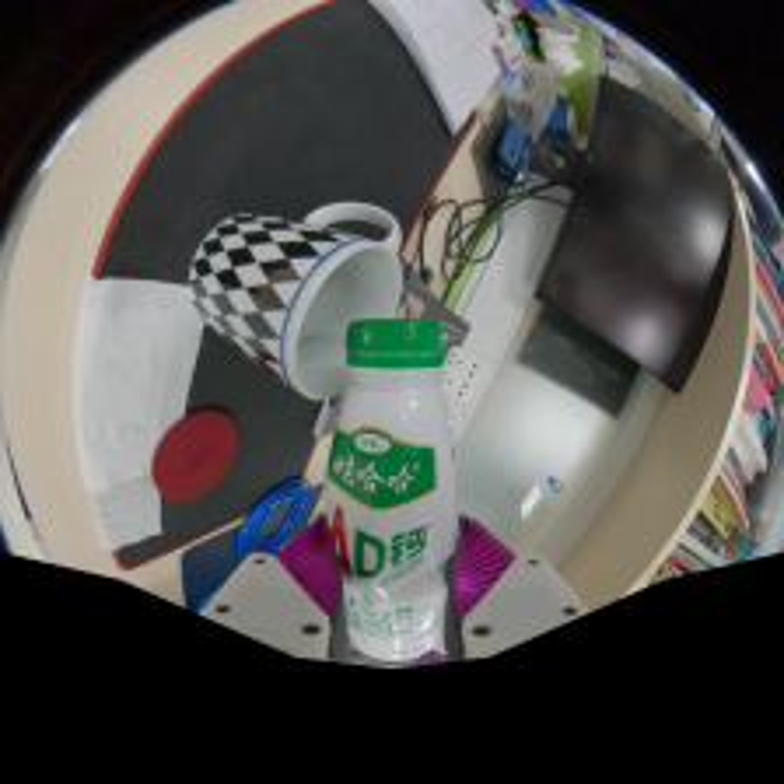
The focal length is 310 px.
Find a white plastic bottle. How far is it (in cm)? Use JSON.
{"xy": [390, 474], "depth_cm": 9.7}
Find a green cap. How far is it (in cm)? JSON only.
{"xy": [386, 344], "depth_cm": 9.9}
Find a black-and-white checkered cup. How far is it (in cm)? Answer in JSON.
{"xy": [285, 292], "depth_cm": 10.4}
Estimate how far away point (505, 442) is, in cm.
55.0
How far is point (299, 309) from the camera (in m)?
0.102
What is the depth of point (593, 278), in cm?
38.5
